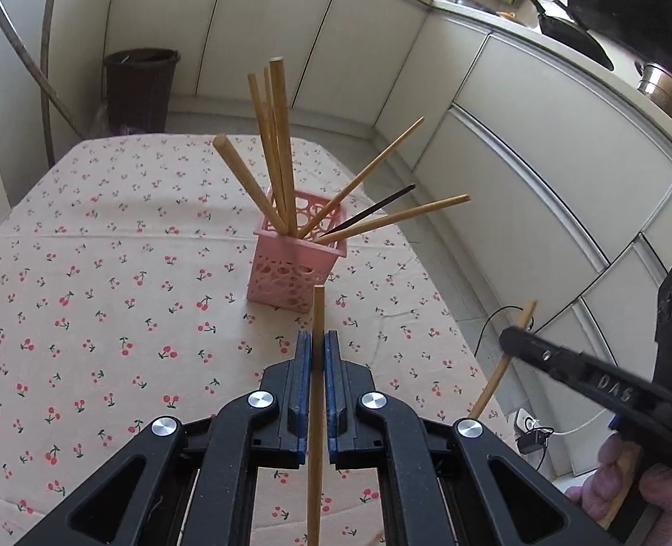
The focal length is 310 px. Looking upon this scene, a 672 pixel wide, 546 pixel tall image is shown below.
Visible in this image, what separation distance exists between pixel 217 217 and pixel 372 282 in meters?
0.21

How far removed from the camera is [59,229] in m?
0.26

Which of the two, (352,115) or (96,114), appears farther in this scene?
(352,115)

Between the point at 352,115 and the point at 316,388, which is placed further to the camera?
the point at 352,115

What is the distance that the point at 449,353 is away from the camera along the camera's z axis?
0.36 metres

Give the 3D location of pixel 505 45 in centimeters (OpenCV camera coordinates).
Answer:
(53.4, -68.7, 63.8)

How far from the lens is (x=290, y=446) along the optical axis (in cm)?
6.5

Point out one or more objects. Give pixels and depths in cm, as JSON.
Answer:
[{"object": "wooden chopstick", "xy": [317, 414], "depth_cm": 11.9}, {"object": "cherry-print tablecloth", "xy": [85, 299], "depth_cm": 22.7}, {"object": "pink lattice holder", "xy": [296, 259], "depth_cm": 25.8}, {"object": "dark bin", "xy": [140, 85], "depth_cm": 62.6}]

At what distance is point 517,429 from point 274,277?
702 mm

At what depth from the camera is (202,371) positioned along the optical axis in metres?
0.24

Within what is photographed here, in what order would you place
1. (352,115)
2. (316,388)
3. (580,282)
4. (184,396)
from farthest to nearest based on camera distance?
(352,115) > (580,282) > (184,396) > (316,388)

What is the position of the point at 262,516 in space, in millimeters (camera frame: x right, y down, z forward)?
(-54, 191, 179)

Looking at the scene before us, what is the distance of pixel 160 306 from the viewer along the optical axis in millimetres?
261

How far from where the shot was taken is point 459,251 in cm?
95.5

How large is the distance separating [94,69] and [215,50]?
45.5cm

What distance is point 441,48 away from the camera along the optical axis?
87.7 centimetres

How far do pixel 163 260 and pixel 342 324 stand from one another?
20.7 cm

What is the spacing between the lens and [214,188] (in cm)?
38.5
